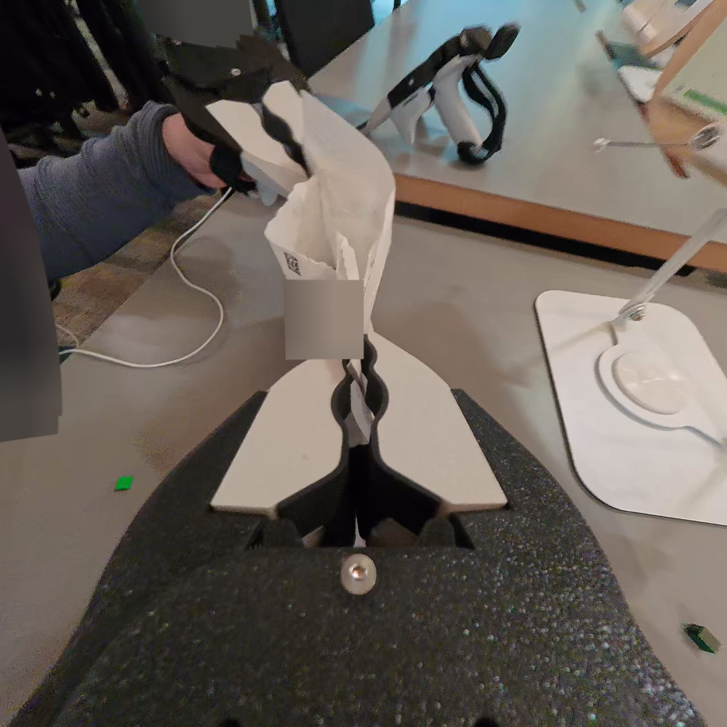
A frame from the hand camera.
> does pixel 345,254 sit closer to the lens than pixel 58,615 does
yes
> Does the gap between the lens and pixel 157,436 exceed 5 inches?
yes
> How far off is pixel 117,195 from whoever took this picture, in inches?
10.5 inches
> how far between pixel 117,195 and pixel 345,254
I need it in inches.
10.6 inches
